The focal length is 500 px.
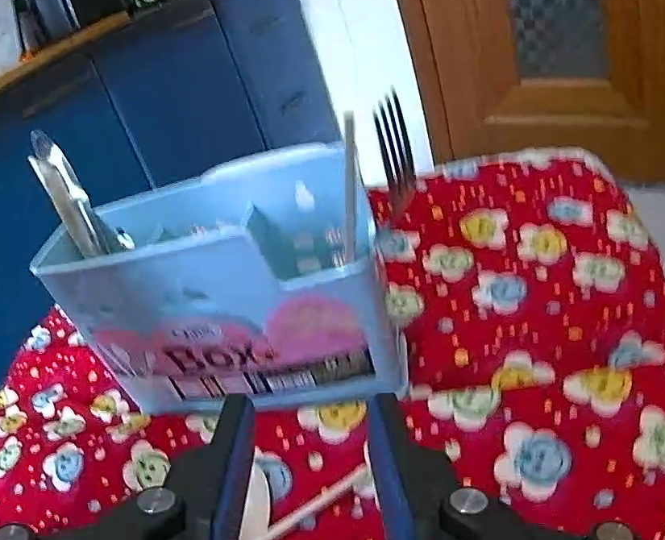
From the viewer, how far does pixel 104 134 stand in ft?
2.546

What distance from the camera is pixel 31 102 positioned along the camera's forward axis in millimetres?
633

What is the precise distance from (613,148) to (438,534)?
1461mm

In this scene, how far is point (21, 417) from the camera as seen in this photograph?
360mm

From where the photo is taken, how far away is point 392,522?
0.278 feet

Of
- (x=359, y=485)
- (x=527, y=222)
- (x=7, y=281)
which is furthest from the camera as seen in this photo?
(x=7, y=281)

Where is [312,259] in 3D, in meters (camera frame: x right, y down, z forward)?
(-0.012, -0.006, 0.296)

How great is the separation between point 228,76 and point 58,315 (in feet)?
2.531

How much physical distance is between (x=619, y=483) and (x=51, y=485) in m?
0.348

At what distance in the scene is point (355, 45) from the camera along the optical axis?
4.471ft

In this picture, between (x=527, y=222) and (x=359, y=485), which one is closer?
(x=359, y=485)

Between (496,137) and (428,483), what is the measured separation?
1442mm

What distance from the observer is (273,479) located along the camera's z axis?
0.840 feet

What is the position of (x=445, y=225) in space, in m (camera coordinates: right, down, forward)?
(0.094, -0.037, 0.405)

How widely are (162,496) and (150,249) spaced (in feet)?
0.544

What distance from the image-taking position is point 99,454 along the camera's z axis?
288mm

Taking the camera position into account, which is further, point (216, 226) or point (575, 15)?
point (575, 15)

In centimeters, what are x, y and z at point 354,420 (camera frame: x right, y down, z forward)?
(1.3, 8.3, 26.5)

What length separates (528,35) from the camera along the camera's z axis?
1.149 meters

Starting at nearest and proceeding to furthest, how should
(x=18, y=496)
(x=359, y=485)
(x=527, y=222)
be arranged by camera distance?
(x=359, y=485)
(x=18, y=496)
(x=527, y=222)

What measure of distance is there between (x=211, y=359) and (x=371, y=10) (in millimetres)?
1292

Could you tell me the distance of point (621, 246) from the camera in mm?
324

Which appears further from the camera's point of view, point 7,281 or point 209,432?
point 7,281
